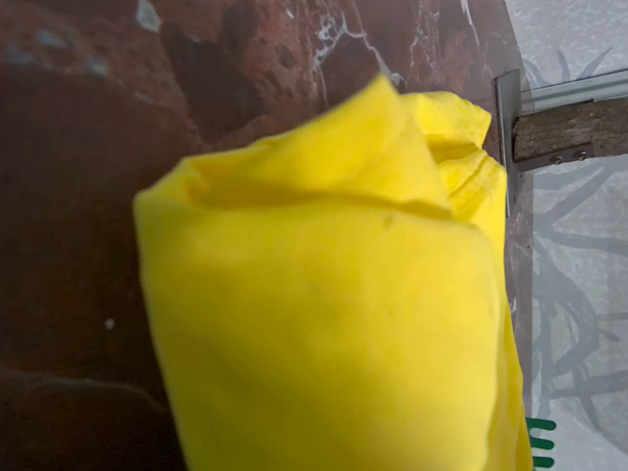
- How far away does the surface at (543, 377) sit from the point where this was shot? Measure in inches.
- It's about 24.7 in away.
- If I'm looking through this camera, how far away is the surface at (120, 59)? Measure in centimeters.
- It's roughly 7.8 cm from the lens.
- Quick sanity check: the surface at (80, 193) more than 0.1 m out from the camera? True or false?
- False
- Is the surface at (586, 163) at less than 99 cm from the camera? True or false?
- True
